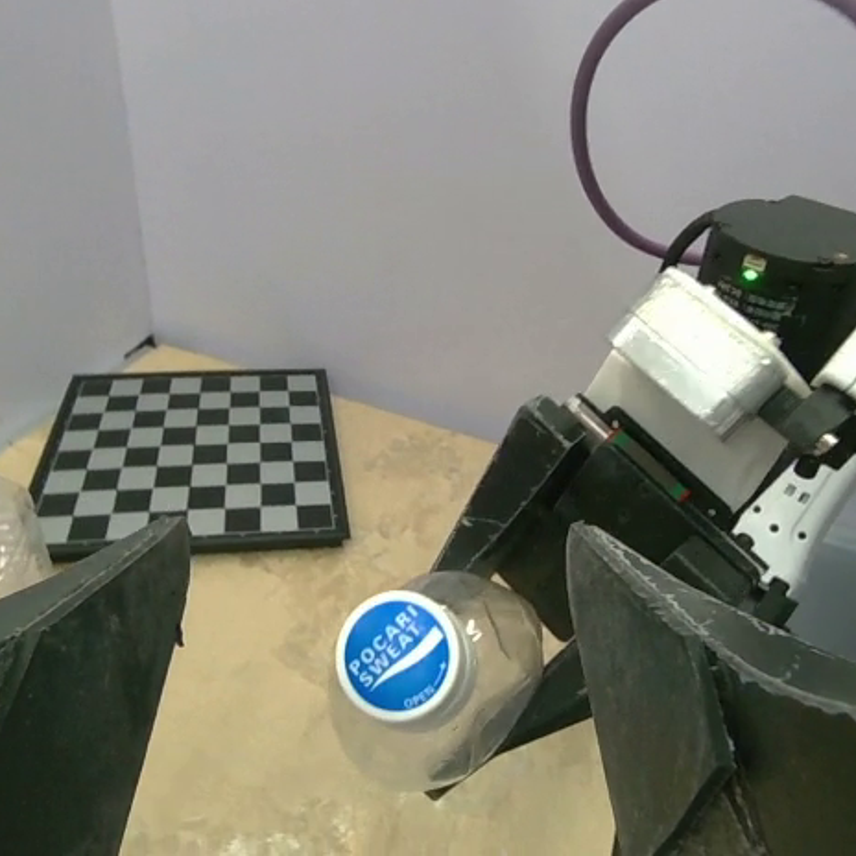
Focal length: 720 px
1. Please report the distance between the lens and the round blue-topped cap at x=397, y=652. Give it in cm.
16.1 centimeters
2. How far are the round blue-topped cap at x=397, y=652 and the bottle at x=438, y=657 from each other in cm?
0.9 centimeters
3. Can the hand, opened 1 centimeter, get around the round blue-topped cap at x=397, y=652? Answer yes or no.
no
